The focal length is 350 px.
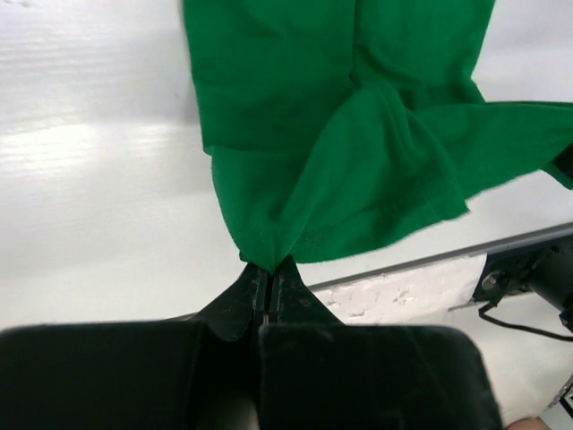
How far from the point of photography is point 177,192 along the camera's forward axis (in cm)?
25.0

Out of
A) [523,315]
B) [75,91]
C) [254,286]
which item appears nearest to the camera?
[254,286]

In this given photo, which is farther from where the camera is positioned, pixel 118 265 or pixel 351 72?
pixel 118 265

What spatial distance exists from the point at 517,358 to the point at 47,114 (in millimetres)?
754

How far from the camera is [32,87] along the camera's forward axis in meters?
0.191

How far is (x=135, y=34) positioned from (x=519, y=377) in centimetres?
81.6

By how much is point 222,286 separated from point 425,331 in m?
0.288

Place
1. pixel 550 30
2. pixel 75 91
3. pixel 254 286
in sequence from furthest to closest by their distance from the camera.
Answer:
1. pixel 550 30
2. pixel 75 91
3. pixel 254 286

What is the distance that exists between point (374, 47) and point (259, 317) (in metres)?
0.214

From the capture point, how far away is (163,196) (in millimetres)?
249

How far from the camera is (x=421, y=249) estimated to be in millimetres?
376

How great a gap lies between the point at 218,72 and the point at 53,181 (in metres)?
0.125

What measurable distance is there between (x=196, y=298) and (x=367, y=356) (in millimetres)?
293

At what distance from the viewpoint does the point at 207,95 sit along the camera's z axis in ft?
0.716

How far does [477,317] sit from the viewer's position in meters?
0.491

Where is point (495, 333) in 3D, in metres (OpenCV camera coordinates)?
(0.320, 0.176, 0.537)

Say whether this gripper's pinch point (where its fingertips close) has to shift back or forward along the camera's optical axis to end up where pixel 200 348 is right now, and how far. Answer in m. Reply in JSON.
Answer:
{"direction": "back", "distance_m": 0.110}

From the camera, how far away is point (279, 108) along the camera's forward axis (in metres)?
0.231

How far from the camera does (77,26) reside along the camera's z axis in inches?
7.22

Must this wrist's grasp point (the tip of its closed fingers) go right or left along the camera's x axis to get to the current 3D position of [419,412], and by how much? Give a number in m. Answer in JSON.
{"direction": "right", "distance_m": 0.017}

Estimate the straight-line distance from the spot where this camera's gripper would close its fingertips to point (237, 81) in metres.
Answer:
0.127

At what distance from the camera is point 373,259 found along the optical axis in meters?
0.358

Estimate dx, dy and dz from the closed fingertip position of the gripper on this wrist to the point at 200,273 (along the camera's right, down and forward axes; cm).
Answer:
(-6.9, 2.9, 14.4)

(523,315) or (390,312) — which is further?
(523,315)

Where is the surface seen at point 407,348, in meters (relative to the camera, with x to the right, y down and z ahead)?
(0.011, 0.012, 0.032)

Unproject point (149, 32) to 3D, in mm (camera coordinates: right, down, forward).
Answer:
(-79, -105, 195)

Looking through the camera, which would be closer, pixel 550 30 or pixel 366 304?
pixel 550 30
